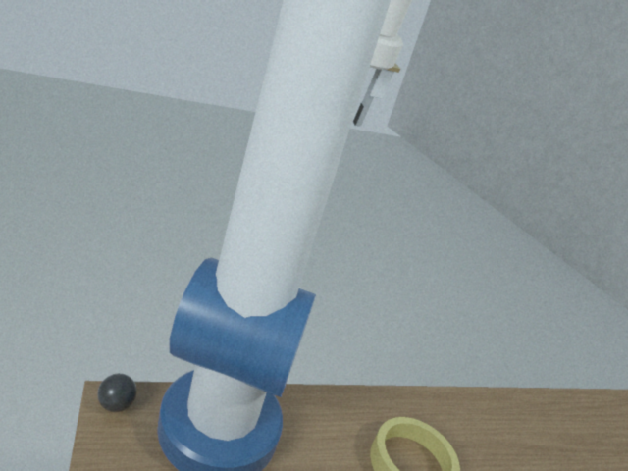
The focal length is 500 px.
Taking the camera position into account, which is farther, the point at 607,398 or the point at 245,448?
the point at 607,398

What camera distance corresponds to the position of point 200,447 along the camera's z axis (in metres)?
0.471

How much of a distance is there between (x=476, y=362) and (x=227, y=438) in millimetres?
2024

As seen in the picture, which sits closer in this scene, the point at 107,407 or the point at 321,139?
the point at 321,139

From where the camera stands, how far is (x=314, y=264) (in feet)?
8.708

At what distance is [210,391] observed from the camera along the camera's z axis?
1.507 ft

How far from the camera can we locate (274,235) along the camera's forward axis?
39.2cm

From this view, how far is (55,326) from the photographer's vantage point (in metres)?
1.789

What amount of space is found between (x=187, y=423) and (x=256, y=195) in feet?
0.837

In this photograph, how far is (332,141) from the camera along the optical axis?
0.375 m

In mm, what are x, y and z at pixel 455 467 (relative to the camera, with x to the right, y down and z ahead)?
(153, 251, 552)

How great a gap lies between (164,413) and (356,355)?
1688mm

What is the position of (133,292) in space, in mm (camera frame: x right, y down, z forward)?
(-763, 243, 2067)

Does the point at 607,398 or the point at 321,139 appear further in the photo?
the point at 607,398

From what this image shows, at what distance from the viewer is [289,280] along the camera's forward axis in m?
0.416

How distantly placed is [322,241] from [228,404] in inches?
95.87

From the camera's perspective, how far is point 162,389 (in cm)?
56.0
